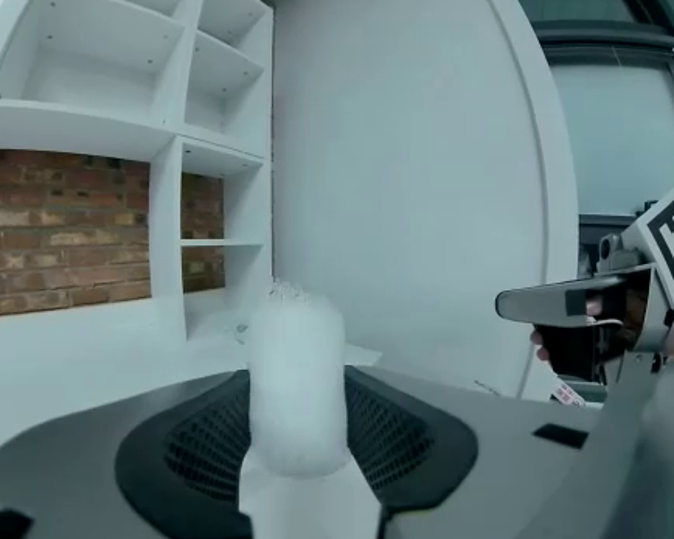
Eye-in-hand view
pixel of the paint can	can't see any paint can
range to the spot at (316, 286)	0.976 meters
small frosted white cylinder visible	yes
